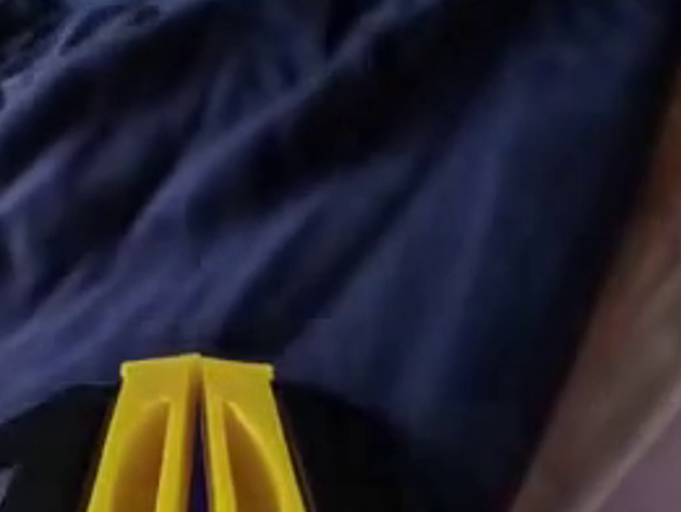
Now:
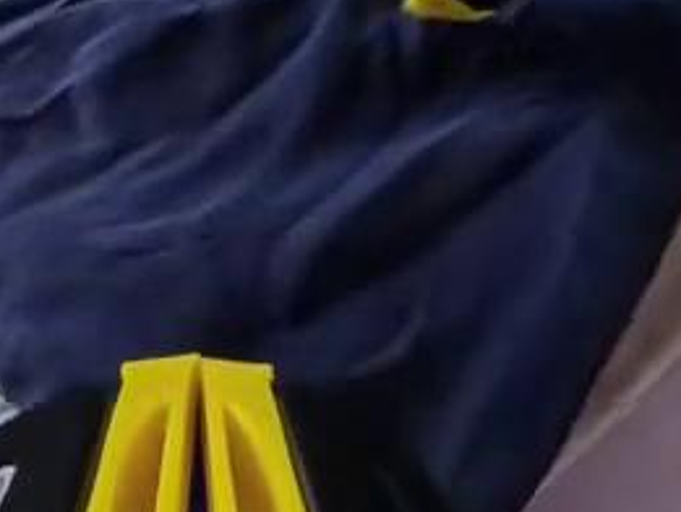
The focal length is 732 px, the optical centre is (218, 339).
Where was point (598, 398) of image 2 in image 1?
[640, 409]
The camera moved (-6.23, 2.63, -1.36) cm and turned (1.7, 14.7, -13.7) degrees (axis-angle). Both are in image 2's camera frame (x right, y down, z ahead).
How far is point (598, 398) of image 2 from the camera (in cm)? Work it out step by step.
Same point in image 1: (640, 409)
Lens distortion: too large to triangulate
Depth by eye ≈ 21.1 cm
